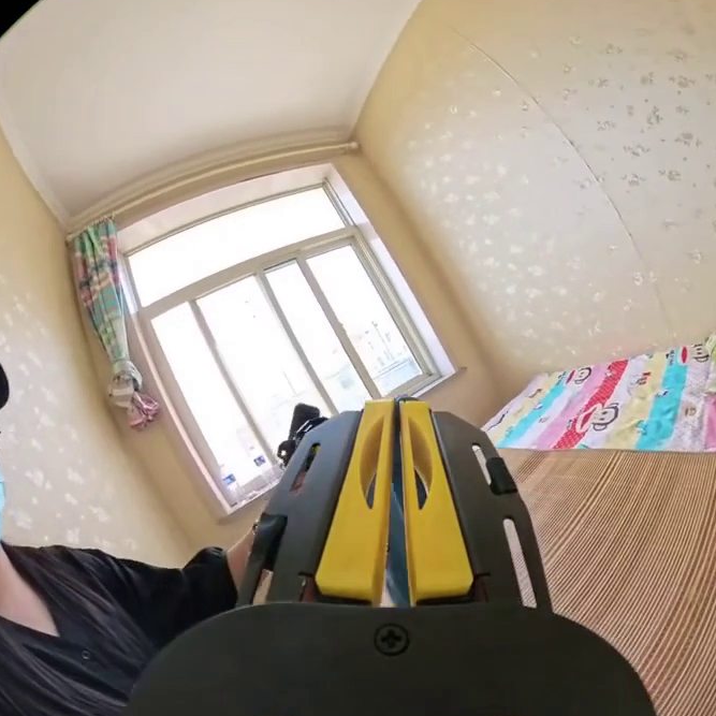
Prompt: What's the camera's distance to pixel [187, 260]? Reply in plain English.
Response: The z-distance from the camera to pixel [187, 260] is 186.8 cm.

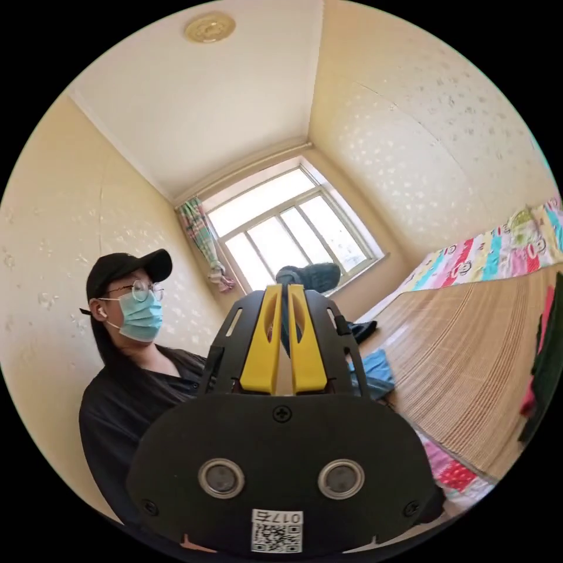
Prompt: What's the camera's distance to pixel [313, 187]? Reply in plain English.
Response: The z-distance from the camera to pixel [313, 187] is 209.5 cm.

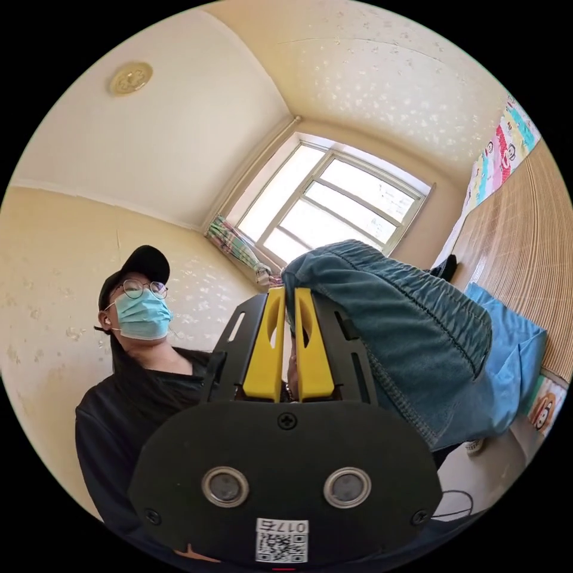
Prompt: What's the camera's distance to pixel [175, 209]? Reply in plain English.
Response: The z-distance from the camera to pixel [175, 209] is 169.9 cm.

